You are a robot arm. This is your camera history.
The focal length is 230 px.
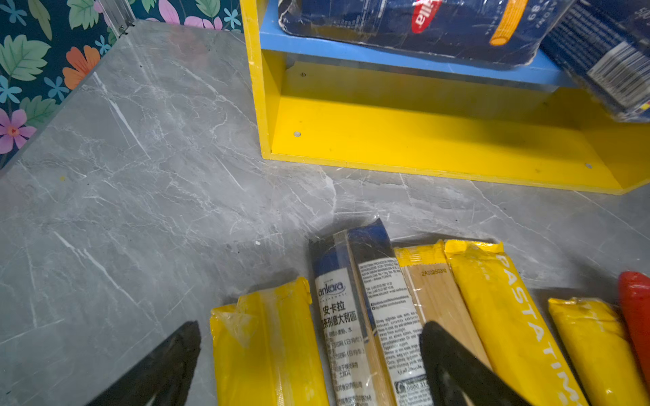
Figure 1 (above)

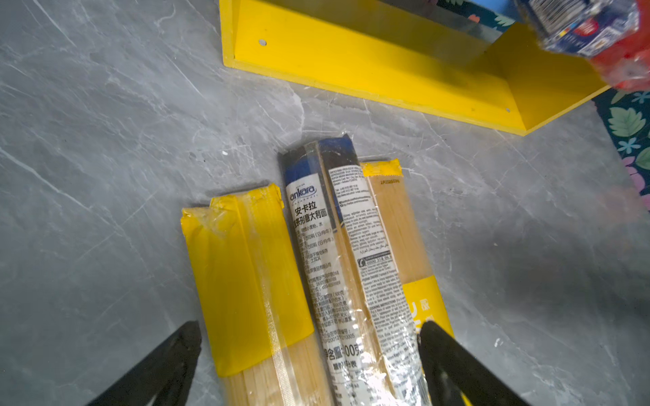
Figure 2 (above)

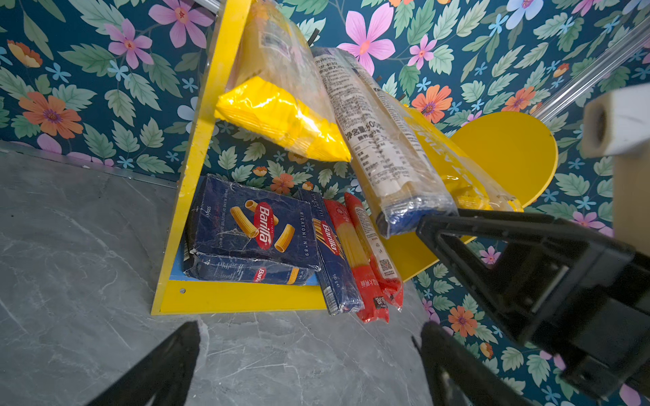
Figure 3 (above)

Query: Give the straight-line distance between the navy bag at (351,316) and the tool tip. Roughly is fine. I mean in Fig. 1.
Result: Roughly 11 centimetres.
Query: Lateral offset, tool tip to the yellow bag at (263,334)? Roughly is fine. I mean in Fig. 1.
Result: Best guess: 4 centimetres left.
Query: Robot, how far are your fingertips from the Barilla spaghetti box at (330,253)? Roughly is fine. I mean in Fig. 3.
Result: 36 centimetres away.
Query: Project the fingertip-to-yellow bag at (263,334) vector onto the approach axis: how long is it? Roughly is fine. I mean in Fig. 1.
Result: About 6 centimetres along the axis.
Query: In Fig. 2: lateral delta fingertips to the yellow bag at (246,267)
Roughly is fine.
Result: My estimate is 5 centimetres left.
